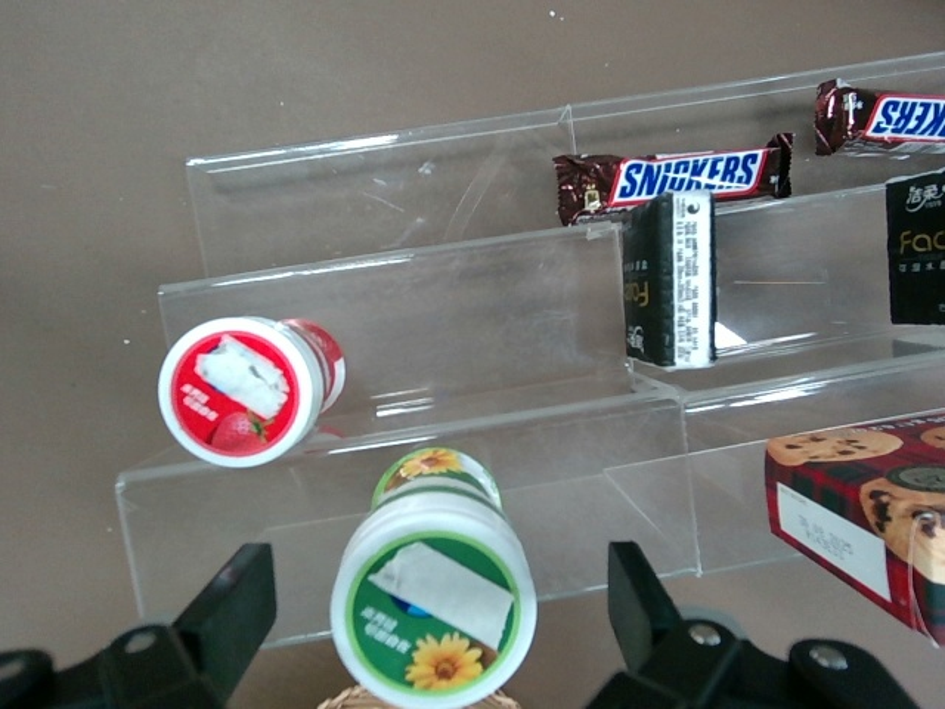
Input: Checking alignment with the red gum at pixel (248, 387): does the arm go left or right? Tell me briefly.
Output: Should be left.
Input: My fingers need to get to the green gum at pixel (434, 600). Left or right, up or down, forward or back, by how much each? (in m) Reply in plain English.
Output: Roughly 0.002 m to the left, 0.008 m down and 0.011 m back.
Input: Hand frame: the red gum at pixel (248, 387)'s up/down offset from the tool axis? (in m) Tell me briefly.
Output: Just 0.036 m up.
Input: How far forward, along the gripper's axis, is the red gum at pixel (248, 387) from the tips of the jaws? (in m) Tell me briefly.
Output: 0.051 m more.
